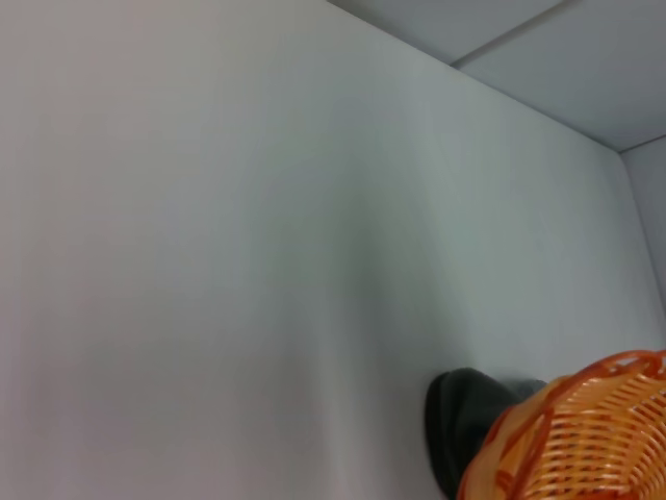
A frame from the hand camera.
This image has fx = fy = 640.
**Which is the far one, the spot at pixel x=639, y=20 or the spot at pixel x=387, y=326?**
spot at pixel x=639, y=20

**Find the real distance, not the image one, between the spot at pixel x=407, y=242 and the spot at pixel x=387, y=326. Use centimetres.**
5.4

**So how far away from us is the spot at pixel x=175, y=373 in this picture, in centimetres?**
23.4

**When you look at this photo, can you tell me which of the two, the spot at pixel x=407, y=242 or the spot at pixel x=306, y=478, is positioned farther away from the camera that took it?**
spot at pixel x=407, y=242

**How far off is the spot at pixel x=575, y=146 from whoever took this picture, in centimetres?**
56.6

